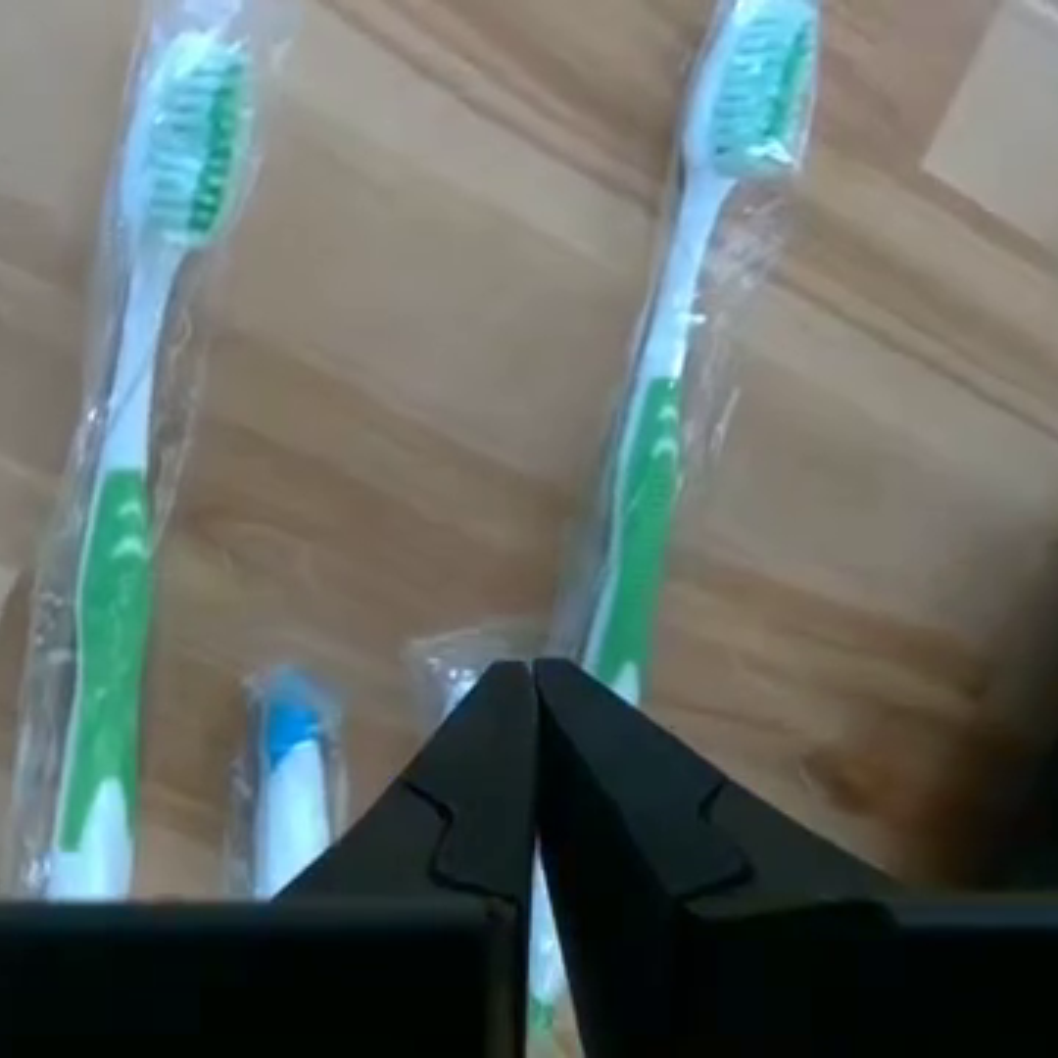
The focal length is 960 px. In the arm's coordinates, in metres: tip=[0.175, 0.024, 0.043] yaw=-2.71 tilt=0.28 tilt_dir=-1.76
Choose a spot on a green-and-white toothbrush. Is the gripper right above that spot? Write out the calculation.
Green-and-white toothbrush: at (183, 157)
Where the gripper would land: (457, 590)
Offset right in the picture ≈ -0.043 m
Offset up in the picture ≈ 0.068 m
Picture right, in the arm's axes = (cos(yaw), sin(yaw)) = (cos(-2.71), sin(-2.71)) = (-0.908, -0.418)
Picture up, in the arm's axes = (-sin(yaw), cos(yaw)) = (0.418, -0.908)
Move = offset right × picture right + offset up × picture up = -0.043 × (-0.908, -0.418) + 0.068 × (0.418, -0.908) = (0.067, -0.044) m
New position = tip + move = (0.175, 0.024) + (0.067, -0.044) = (0.242, -0.020) m
Distance to move = √(0.067² + (-0.044)²) = 0.080 m
Lined up (within 0.02 m)? 0.080 ≥ 0.02, so no
